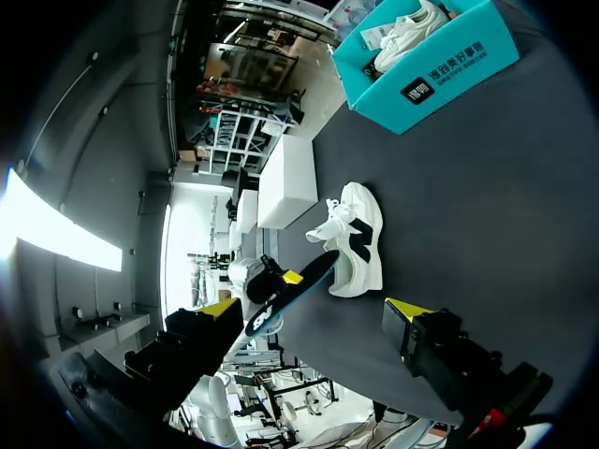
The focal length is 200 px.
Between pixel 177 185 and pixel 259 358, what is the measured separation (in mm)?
4549

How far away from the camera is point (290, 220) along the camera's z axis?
0.92m

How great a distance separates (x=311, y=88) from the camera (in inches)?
109.24

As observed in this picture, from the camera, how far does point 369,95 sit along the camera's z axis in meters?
0.29

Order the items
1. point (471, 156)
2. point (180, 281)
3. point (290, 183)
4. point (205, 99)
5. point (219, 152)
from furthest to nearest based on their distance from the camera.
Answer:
point (219, 152) > point (180, 281) > point (205, 99) > point (290, 183) > point (471, 156)

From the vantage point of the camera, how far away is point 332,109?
2149mm

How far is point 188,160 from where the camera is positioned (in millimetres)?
4113

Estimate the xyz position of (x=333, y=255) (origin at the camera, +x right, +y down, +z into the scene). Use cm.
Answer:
(4.3, 5.5, 41.5)

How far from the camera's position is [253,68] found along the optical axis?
11.767 feet

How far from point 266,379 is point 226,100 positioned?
19.248ft

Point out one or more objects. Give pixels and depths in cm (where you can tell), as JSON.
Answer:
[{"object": "insole", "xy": [285, 295], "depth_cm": 36.5}, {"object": "teal shoebox", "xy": [421, 55]}, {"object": "shoe", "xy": [357, 239], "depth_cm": 43.3}]

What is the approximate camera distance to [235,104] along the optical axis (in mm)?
2652

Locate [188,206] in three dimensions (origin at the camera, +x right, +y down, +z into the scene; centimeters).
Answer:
(-312.2, -59.7, 418.5)

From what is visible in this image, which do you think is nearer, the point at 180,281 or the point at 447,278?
the point at 447,278

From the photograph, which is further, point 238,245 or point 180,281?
point 180,281

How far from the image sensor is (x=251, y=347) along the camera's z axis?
2360 mm

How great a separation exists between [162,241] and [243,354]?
3488 millimetres

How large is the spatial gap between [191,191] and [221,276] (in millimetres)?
2326
